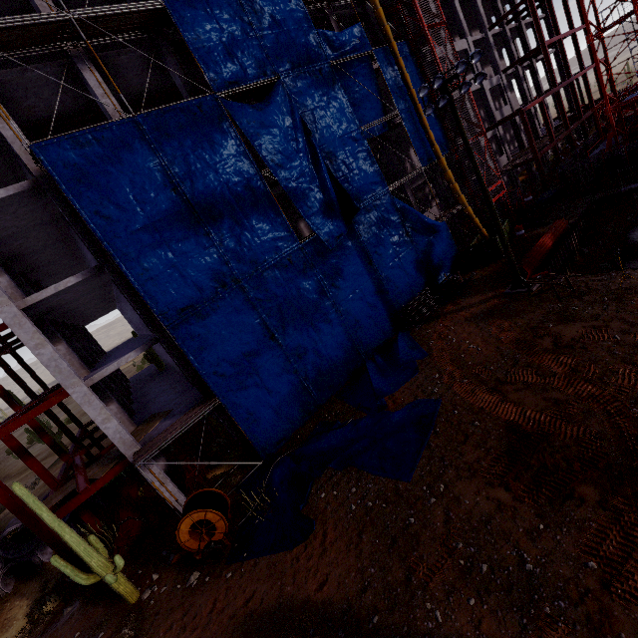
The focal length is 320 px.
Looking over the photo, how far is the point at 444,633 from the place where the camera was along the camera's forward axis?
6840mm

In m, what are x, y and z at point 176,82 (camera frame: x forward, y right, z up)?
(16.31, -7.26, 12.11)

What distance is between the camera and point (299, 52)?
58.0 ft

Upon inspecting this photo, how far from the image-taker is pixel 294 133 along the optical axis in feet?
55.9

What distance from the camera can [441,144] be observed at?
2389 cm

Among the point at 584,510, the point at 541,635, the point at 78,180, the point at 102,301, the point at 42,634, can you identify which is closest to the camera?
the point at 541,635

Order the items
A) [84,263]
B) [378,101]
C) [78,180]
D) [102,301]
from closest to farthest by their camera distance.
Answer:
[78,180] → [378,101] → [102,301] → [84,263]

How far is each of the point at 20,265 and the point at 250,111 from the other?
17744 mm

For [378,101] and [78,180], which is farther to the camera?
[378,101]

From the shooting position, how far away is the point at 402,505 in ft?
32.6

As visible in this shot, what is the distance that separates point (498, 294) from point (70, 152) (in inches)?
837

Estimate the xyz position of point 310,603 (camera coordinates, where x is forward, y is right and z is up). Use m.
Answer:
(8.79, -0.23, -7.84)

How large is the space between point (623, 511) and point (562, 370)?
5151 mm

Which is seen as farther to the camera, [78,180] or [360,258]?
[360,258]

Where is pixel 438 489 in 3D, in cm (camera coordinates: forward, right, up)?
(977, 365, -524)

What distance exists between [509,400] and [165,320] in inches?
546

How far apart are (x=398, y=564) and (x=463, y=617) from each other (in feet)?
6.24

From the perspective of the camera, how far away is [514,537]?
770 centimetres

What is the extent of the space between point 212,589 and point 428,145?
1084 inches

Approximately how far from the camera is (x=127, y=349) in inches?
737

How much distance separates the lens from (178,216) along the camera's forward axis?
1408 centimetres

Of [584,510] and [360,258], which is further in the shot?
[360,258]

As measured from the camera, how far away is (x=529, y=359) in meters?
12.6
